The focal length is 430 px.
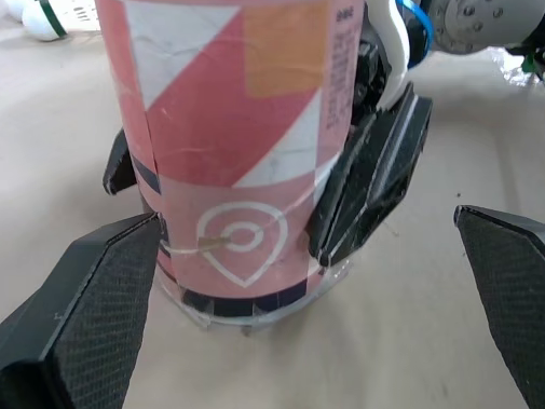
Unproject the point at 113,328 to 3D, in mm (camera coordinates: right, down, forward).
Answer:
(-27, 21, 75)

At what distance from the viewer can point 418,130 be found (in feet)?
0.446

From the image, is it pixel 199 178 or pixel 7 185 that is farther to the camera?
pixel 7 185

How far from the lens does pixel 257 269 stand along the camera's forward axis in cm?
12.1

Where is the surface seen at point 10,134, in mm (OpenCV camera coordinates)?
(-131, -35, 213)

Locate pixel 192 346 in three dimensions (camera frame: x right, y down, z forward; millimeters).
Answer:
(-24, 42, 129)

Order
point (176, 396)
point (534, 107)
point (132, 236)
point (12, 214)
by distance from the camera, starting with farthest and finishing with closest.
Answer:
1. point (534, 107)
2. point (12, 214)
3. point (176, 396)
4. point (132, 236)

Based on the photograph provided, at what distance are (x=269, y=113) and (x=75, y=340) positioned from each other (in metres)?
0.056

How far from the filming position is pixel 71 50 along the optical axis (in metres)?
0.294

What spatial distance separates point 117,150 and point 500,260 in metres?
0.121

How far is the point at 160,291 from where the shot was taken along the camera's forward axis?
0.144 m

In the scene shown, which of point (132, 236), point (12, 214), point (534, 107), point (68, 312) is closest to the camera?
point (68, 312)

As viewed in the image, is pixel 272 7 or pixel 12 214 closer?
pixel 272 7

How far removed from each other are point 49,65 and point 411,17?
0.746 feet

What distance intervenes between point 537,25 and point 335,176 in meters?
0.193

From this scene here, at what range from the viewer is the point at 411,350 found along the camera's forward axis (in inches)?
5.07

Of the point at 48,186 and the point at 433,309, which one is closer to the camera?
the point at 433,309

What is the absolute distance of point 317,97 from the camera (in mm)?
95

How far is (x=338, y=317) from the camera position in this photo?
0.451ft

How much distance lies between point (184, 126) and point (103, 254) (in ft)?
0.107

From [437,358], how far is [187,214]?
8.5 centimetres

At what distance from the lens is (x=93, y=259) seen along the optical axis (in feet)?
0.241

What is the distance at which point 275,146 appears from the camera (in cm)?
9.7
